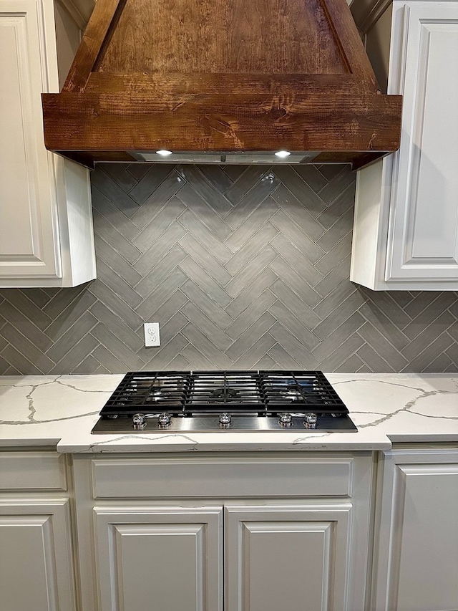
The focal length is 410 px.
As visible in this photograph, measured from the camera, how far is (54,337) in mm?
1915

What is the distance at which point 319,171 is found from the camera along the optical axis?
1847 mm

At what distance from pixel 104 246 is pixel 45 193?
16.4 inches

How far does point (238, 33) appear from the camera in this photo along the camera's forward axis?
1.34 m

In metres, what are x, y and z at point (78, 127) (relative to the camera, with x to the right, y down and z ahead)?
(-0.48, -0.57, 1.30)

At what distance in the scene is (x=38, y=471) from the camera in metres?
1.38

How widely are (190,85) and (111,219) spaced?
0.76 meters

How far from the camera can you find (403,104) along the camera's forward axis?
4.77 ft

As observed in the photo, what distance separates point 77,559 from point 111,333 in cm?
91

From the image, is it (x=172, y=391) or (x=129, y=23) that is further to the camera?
(x=172, y=391)

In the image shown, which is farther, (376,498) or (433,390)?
(433,390)

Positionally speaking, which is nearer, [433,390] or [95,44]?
[95,44]

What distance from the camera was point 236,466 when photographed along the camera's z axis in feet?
4.48

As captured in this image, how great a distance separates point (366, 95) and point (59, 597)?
200cm

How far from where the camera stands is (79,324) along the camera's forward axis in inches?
75.5

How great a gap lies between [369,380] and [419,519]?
61 cm

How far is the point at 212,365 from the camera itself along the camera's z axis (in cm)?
197

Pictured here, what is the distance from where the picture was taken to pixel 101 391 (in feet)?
5.74

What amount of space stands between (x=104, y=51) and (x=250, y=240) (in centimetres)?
92

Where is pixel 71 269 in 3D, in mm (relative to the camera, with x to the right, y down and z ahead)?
(-611, -138, 1578)

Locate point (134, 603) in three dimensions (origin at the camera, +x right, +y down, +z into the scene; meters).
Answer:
(-0.32, 1.03, 1.41)
